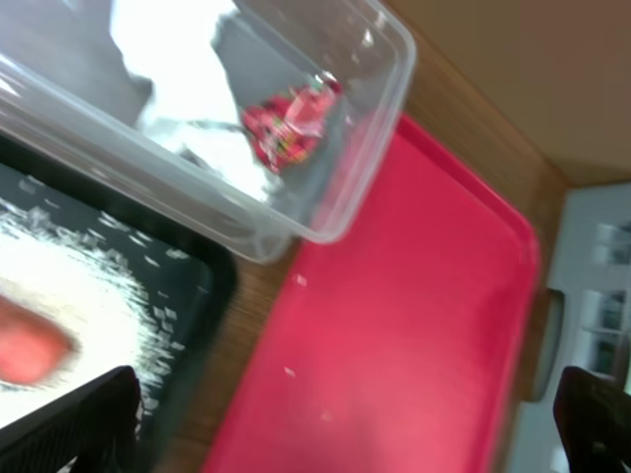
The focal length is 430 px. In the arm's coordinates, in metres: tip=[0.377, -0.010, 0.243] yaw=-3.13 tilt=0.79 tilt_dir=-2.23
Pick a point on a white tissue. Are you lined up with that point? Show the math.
White tissue: at (162, 28)
Where the gripper would land, going straight down: (162, 320)
Error right in the image ≈ -0.020 m
Error up in the image ≈ 0.199 m
Image right, in the arm's axes = (cos(yaw), sin(yaw)) = (cos(-3.13), sin(-3.13)) = (-1.000, -0.012)
Image up, in the arm's axes = (-sin(yaw), cos(yaw)) = (0.012, -1.000)
Move = error right × image right + error up × image up = -0.020 × (-1.000, -0.012) + 0.199 × (0.012, -1.000) = (0.022, -0.199) m
Goal = tip + move = (0.377, -0.010) + (0.022, -0.199) = (0.399, -0.209) m
Distance to move = √(0.022² + (-0.199)²) = 0.200 m
Lined up (within 0.02 m)? 0.200 ≥ 0.02, so no
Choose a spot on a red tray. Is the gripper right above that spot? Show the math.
Red tray: at (372, 392)
Where the gripper would land, going straight down: (162, 320)
Error right in the image ≈ 0.189 m
Error up in the image ≈ -0.071 m
Image right, in the arm's axes = (cos(yaw), sin(yaw)) = (cos(-3.13), sin(-3.13)) = (-1.000, -0.012)
Image up, in the arm's axes = (-sin(yaw), cos(yaw)) = (0.012, -1.000)
Move = error right × image right + error up × image up = 0.189 × (-1.000, -0.012) + (-0.071) × (0.012, -1.000) = (-0.190, 0.069) m
Goal = tip + move = (0.377, -0.010) + (-0.190, 0.069) = (0.187, 0.059) m
Distance to move = √((-0.190)² + 0.069²) = 0.202 m
Lined up (within 0.02 m)? 0.202 ≥ 0.02, so no
